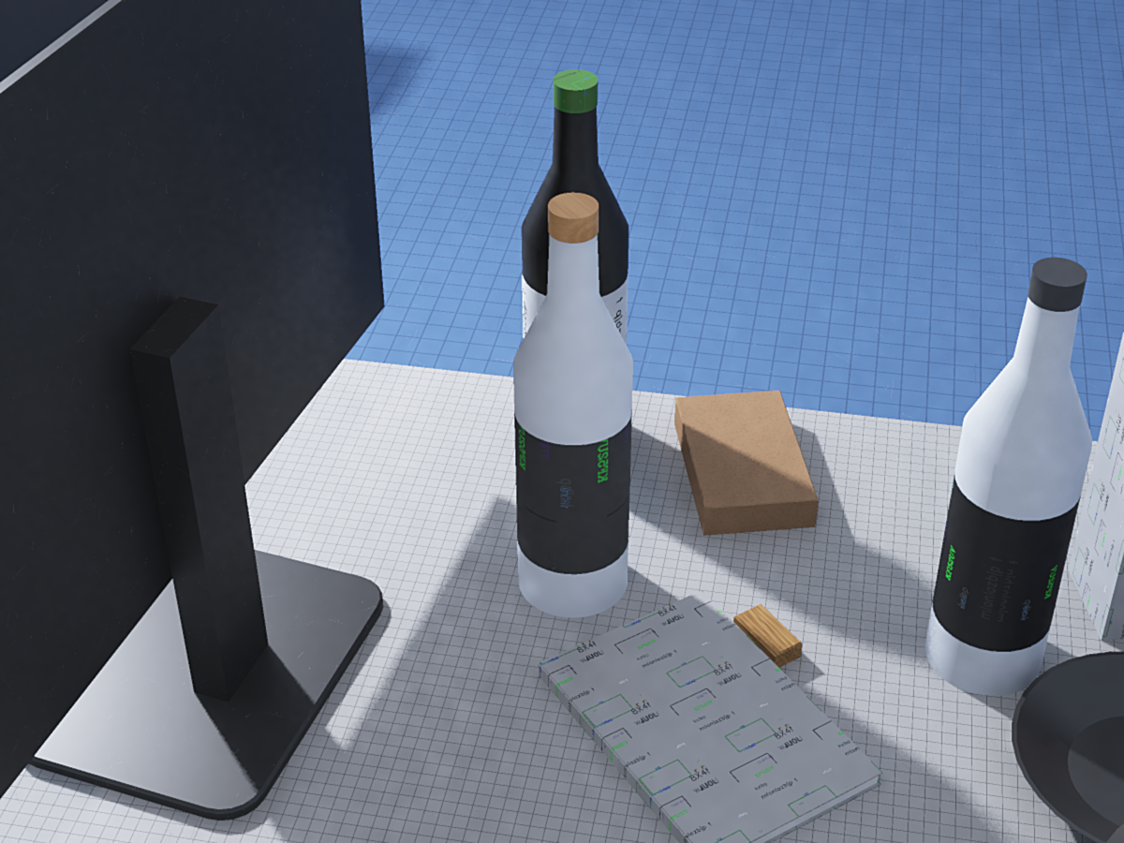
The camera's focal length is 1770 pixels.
Prompt: Is the block at (769, 635) less than 60 cm out from the lens?
Options: No | Yes
Response: No

Prompt: I need to know if the box at (744, 463) is closer than 300 cm to the camera.
Options: Yes | No
Response: Yes

Prompt: So how far is point (154, 609) from the bottle at (572, 430)?
Options: 16.1 cm | 32.1 cm
Response: 32.1 cm

Prompt: Give me the difference in range between point (604, 110) and the bottle at (572, 430), the first being farther.
Options: 54.3 cm | 141.5 cm | 87.6 cm | 228.5 cm
Response: 228.5 cm

Prompt: Give me the depth of point (1097, 594).
Options: 214.6 cm | 65.4 cm | 118.4 cm
Response: 118.4 cm

Prompt: Judge whether the book at (708, 726) lies more than 50 cm away from the camera.
Options: No | Yes
Response: Yes

Prompt: Between point (539, 595) and point (695, 257), which is further from where the shot was taken?
Options: point (695, 257) | point (539, 595)
Response: point (695, 257)

